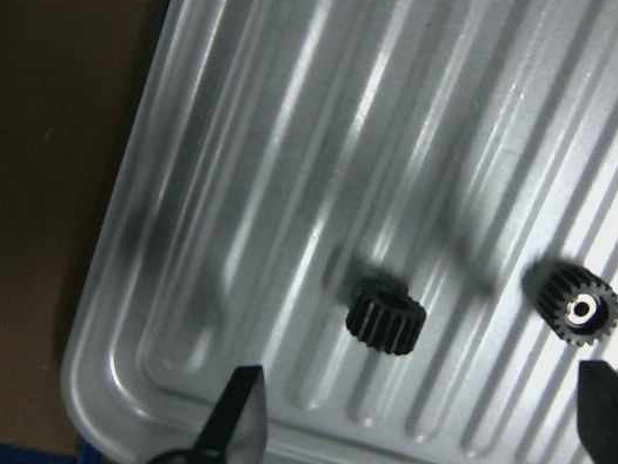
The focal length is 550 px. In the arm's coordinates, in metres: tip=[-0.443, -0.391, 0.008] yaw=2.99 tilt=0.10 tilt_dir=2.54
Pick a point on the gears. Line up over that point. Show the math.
Gears: at (387, 323)
Spot straight below the gripper: (412, 359)
Gap right in the image ≈ -0.009 m
Gap up in the image ≈ 0.021 m
Image right, in the arm's axes = (cos(yaw), sin(yaw)) = (cos(2.99), sin(2.99)) = (-0.989, 0.151)
Image up, in the arm's axes = (-sin(yaw), cos(yaw)) = (-0.151, -0.989)
Move = gap right × image right + gap up × image up = -0.009 × (-0.989, 0.151) + 0.021 × (-0.151, -0.989) = (0.006, -0.022) m
Target = tip + move = (-0.443, -0.391) + (0.006, -0.022) = (-0.437, -0.413) m
Distance to move = √(0.006² + (-0.022)²) = 0.023 m
Lined up before moving (within 0.02 m)? 0.023 ≥ 0.02, so no
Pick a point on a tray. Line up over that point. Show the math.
Tray: at (352, 77)
Spot straight below the gripper: (412, 359)
Gap right in the image ≈ -0.016 m
Gap up in the image ≈ 0.088 m
Image right, in the arm's axes = (cos(yaw), sin(yaw)) = (cos(2.99), sin(2.99)) = (-0.989, 0.151)
Image up, in the arm's axes = (-sin(yaw), cos(yaw)) = (-0.151, -0.989)
Move = gap right × image right + gap up × image up = -0.016 × (-0.989, 0.151) + 0.088 × (-0.151, -0.989) = (0.003, -0.089) m
Target = tip + move = (-0.443, -0.391) + (0.003, -0.089) = (-0.440, -0.480) m
Distance to move = √(0.003² + (-0.089)²) = 0.089 m
Lined up before moving (within 0.02 m)? 0.089 ≥ 0.02, so no
